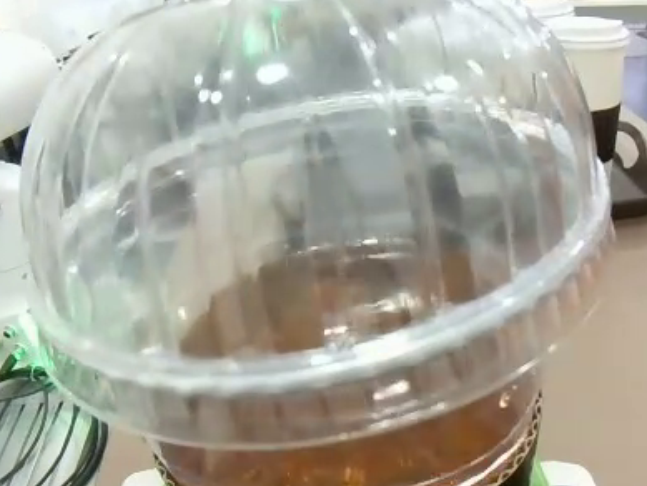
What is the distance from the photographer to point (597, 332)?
40.9 cm

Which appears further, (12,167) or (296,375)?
(12,167)

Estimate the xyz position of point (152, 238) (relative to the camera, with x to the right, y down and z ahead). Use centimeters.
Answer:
(-2.4, -0.1, 8.4)

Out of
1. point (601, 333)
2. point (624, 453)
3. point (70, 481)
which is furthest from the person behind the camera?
point (70, 481)

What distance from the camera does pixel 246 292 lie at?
8.2cm

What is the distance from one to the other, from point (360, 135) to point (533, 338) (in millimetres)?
38

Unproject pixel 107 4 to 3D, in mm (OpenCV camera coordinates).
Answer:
(-860, -932, 2146)

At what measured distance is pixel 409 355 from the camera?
0.08 meters

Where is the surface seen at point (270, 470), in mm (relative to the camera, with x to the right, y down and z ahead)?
(-9, 35, 89)

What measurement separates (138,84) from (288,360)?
4.6 centimetres

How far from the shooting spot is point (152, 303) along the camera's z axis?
0.275 feet

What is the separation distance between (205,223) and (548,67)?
0.190 feet

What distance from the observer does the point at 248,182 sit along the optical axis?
82 millimetres

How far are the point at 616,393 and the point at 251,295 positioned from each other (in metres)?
0.35

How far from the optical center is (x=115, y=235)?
85 mm

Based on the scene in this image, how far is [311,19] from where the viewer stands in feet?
0.28

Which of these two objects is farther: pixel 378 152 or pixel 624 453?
pixel 624 453

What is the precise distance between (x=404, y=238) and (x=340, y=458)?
1.35 inches

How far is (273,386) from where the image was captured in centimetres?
7.9

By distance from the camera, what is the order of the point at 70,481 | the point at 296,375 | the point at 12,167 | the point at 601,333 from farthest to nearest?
1. the point at 12,167
2. the point at 70,481
3. the point at 601,333
4. the point at 296,375

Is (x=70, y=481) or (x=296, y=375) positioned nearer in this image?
(x=296, y=375)

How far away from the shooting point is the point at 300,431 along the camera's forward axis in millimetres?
80

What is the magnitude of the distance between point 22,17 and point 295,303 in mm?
2390
